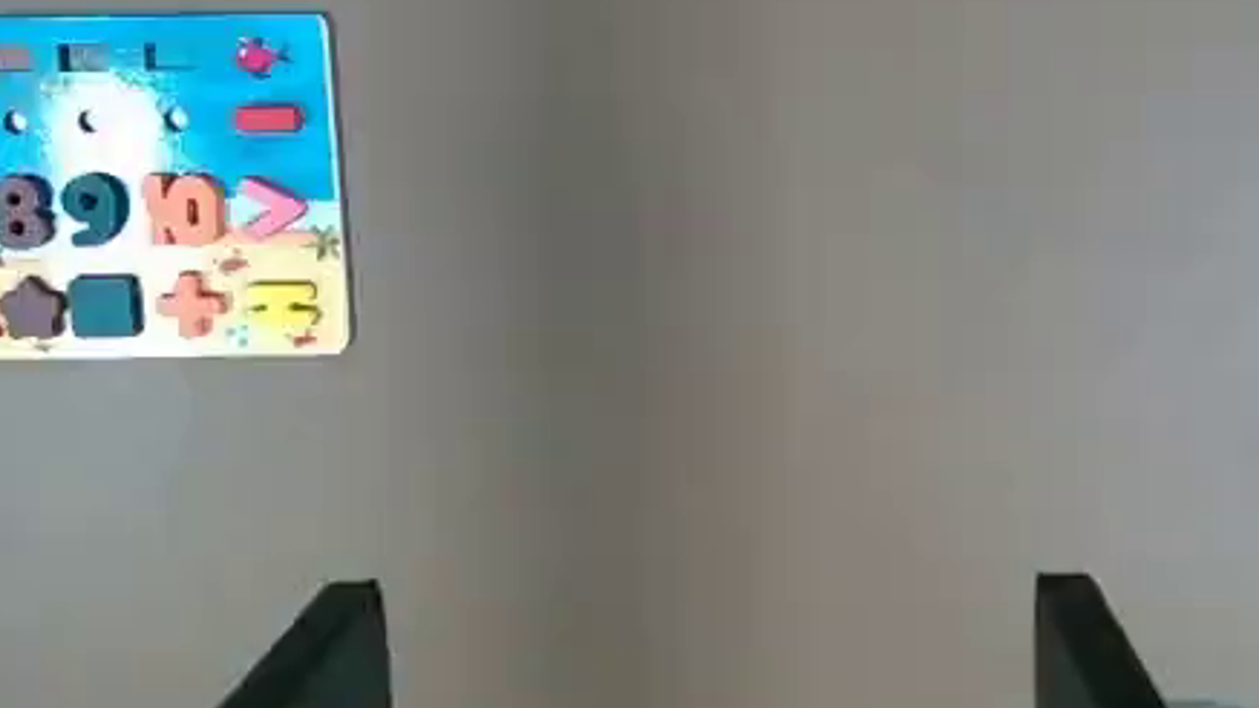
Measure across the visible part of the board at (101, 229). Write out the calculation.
Real span ≈ 18.0 cm
Opposite edges: (99, 15), (103, 354)
Span in pixels = √((103 − 99)² + (354 − 15)²) = 339 px
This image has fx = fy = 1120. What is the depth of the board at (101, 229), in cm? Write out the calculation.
Depth = focal length × real span / span in pixels = 1120 × 18.0 / 339 = 59.5 cm
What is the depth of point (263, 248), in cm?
58.2
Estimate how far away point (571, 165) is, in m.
0.576
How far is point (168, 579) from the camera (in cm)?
61.2
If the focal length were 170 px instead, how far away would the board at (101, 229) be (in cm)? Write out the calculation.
Depth = focal length × real span / span in pixels = 170 × 18.0 / 339 = 9.0 cm
